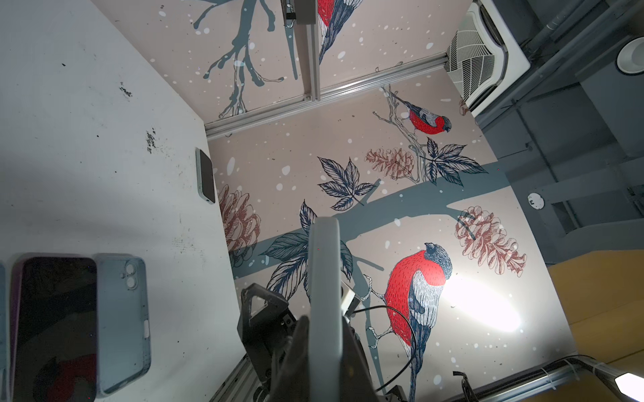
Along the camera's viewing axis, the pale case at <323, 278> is 3 inches out.
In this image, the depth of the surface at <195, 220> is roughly 22 inches.
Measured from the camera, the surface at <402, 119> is 33 inches away.
